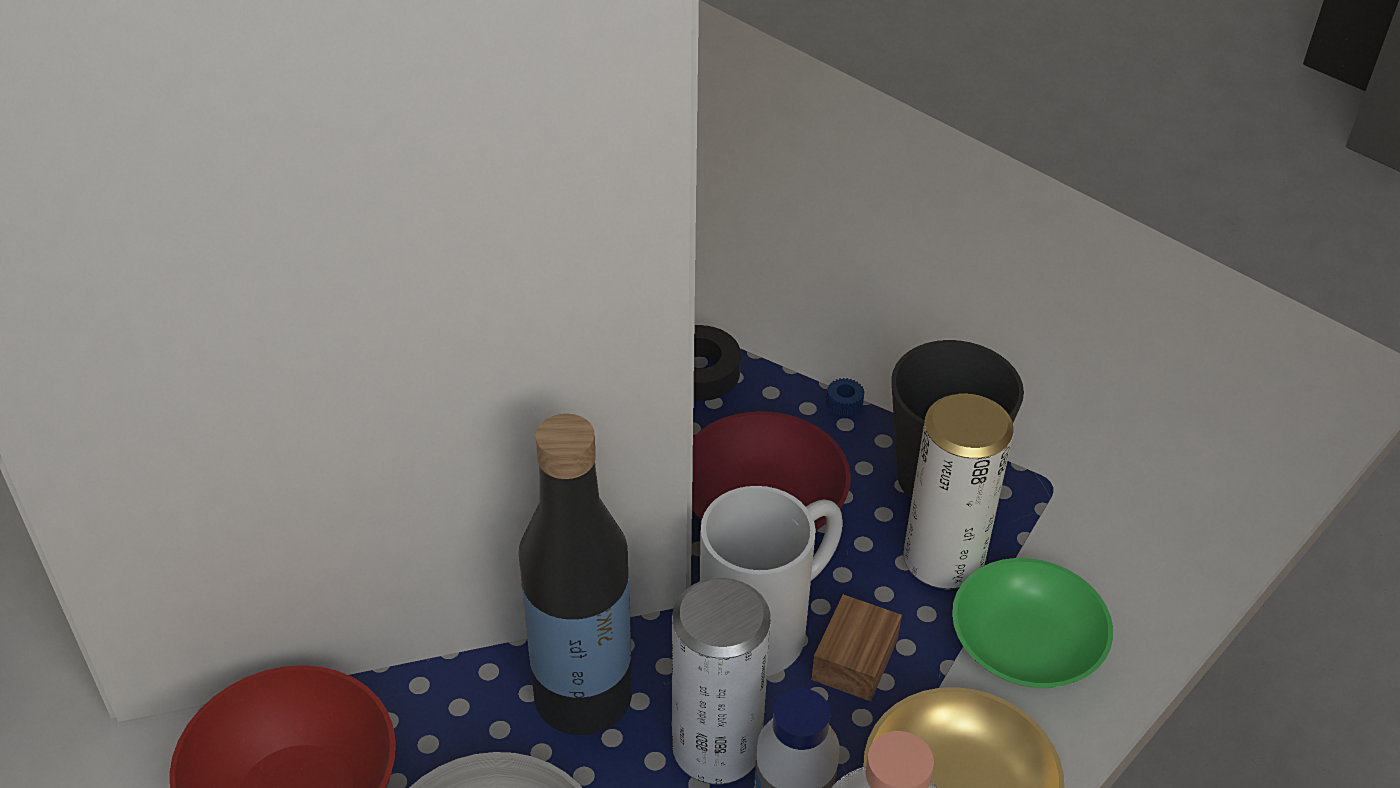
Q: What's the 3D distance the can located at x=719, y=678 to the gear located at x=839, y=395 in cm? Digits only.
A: 33.7
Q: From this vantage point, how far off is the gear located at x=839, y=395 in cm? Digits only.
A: 114.9
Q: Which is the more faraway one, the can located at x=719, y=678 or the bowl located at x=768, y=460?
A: bowl
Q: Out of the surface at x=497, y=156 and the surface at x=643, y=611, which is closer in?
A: surface at x=497, y=156
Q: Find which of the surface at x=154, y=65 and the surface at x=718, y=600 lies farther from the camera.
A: surface at x=718, y=600
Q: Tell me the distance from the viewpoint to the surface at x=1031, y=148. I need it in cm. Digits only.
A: 286.1
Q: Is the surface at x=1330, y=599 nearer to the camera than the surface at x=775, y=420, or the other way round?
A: surface at x=775, y=420
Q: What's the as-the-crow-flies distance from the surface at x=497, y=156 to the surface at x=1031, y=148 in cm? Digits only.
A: 224.3
